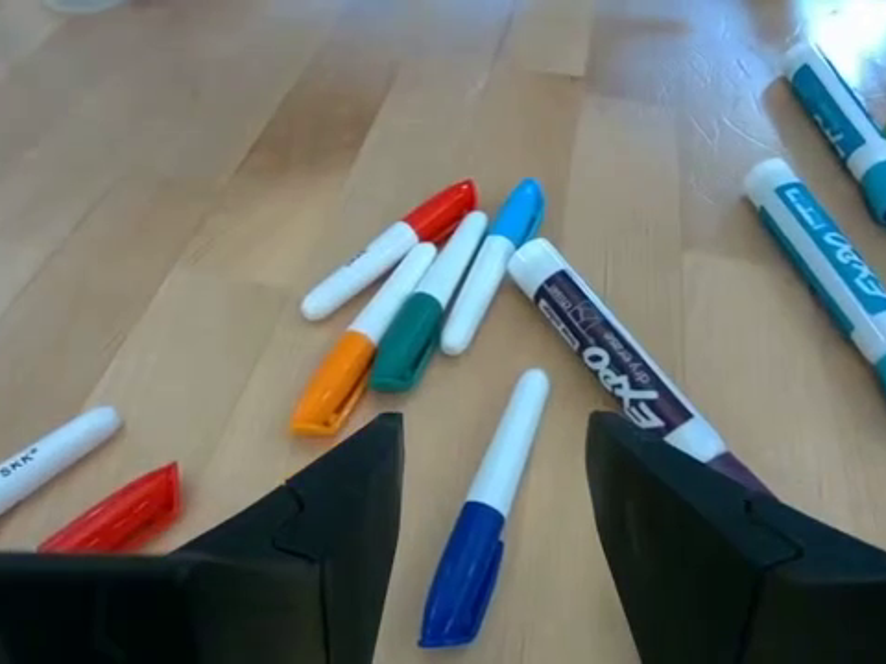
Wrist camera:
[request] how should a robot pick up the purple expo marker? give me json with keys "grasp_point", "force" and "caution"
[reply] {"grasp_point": "around the middle of the barrel, with the jaws across its narrow width", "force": "gentle but firm", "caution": "it's round and could roll, and don't pull it by the cap"}
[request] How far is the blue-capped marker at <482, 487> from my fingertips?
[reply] Measured from the fingertips, the blue-capped marker at <482, 487> is 61 mm away.
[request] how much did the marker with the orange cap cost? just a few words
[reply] can't tell from the photo
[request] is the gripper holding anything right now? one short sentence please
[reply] no, its jaws are open and it isn't holding anything.
